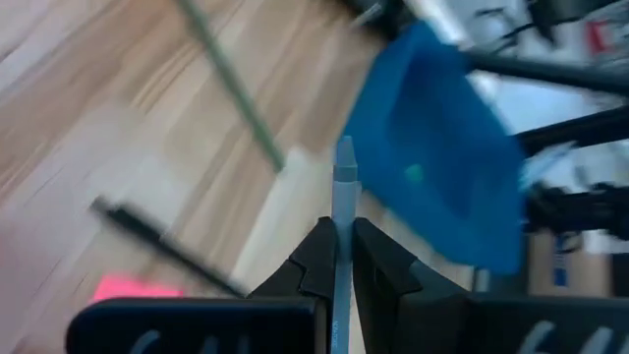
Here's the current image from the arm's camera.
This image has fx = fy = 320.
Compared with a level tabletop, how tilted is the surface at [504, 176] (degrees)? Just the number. 80
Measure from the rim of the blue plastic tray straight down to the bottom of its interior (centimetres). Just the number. 7
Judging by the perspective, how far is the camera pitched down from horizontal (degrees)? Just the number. 51
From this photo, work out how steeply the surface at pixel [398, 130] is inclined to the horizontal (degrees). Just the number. 3
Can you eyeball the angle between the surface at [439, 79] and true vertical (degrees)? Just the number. 16
